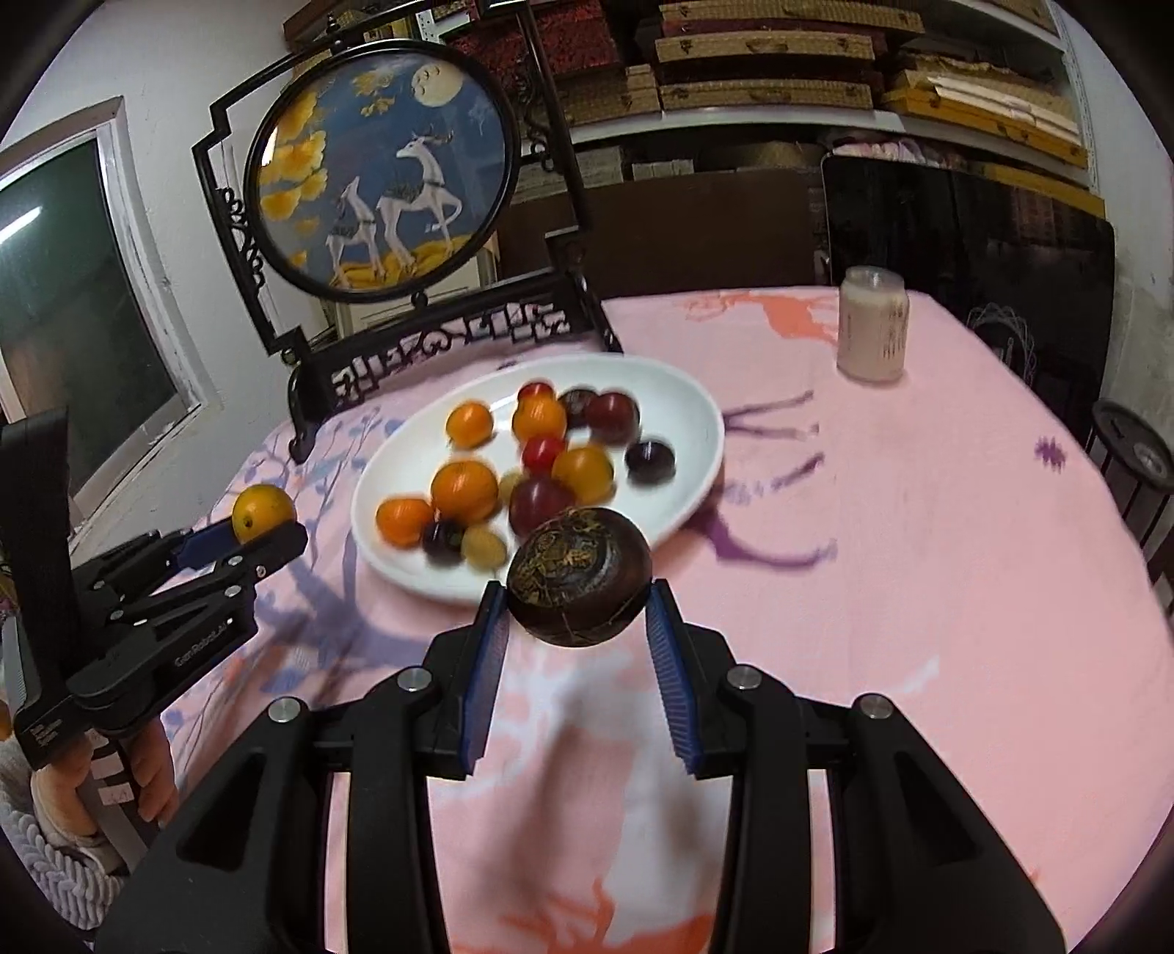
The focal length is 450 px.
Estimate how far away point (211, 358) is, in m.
0.957
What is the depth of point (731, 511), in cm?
25.5
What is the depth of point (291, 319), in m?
1.203
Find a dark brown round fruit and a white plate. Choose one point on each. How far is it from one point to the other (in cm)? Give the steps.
Dark brown round fruit: pixel (580, 577), depth: about 11.2 cm
White plate: pixel (679, 412), depth: about 31.4 cm
Gap in the image plane: about 10.1 cm
Depth gap = 31.4 - 11.2 = 20.2 cm
Straight-line distance = sqrt(gap in the image plane^2 + depth gap^2) = sqrt(10.1^2 + 20.2^2) = 22.6 cm
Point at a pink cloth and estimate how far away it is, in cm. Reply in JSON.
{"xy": [923, 541], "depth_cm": 19.6}
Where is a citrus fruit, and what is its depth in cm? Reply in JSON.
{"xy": [263, 505], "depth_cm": 17.9}
